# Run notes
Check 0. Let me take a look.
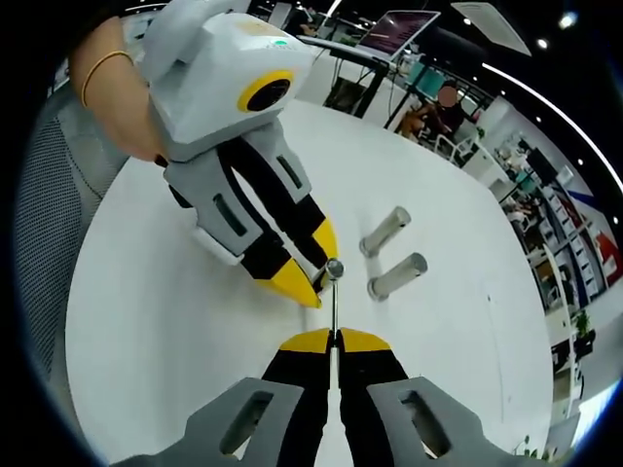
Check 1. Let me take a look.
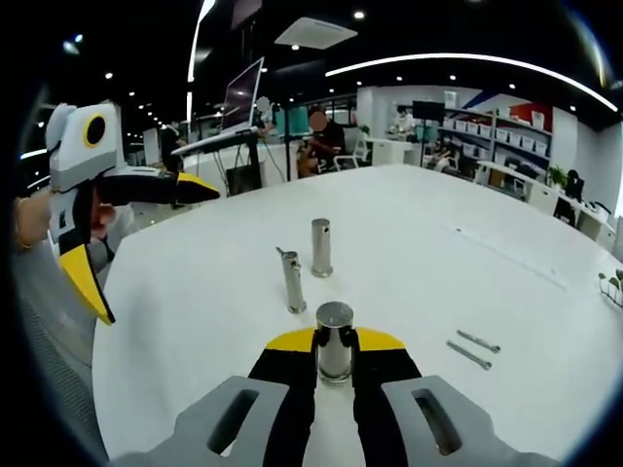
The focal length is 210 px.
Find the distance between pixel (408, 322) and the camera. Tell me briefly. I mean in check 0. Close to 19.2 cm.
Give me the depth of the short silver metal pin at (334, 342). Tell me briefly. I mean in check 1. 10.3 cm from the camera.
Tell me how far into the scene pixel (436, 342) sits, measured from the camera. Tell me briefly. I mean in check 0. Maybe 18.9 cm.
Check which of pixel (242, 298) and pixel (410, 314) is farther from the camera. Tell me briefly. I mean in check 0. pixel (410, 314)
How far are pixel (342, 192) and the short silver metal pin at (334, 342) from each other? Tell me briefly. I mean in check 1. 43.6 cm or so.
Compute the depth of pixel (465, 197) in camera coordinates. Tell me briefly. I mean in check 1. It's roughly 51.4 cm from the lens.
